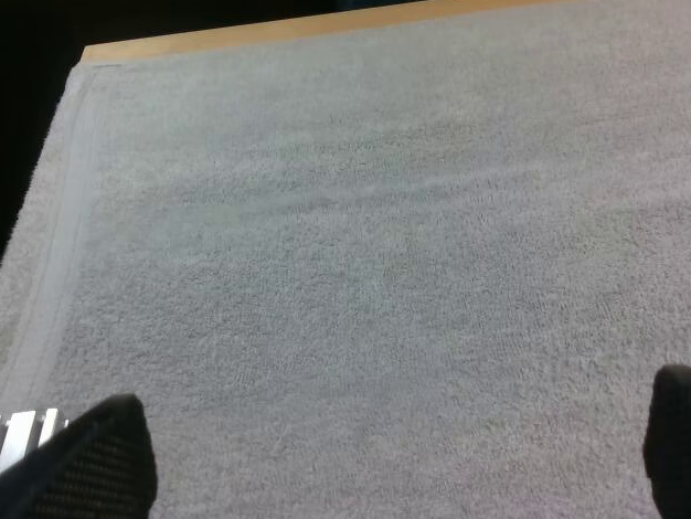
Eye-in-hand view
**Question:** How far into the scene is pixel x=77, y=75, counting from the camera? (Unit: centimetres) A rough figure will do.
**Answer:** 65 centimetres

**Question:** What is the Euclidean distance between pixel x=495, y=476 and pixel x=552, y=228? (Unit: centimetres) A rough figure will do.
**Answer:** 17 centimetres

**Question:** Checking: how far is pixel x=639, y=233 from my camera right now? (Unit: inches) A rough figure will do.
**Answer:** 16 inches

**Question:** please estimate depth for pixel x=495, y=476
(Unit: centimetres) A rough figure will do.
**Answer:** 32 centimetres

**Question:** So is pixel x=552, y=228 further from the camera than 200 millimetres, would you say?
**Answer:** yep

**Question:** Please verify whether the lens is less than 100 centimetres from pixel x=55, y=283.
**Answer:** yep

